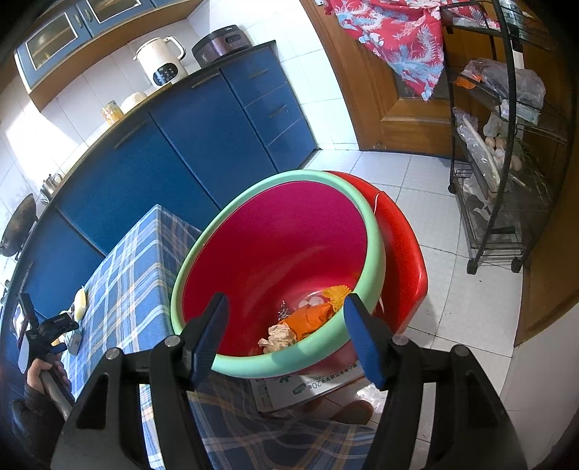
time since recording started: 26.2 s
Need to know the nearer one: the red stool located at 402,246 or the orange wrapper located at 311,316.
red stool
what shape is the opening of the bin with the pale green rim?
it's rounded, like an oval from this angle.
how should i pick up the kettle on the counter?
by its handle, keeping it upright
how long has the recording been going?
it's been going for 26.2 seconds.
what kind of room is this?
a kitchen
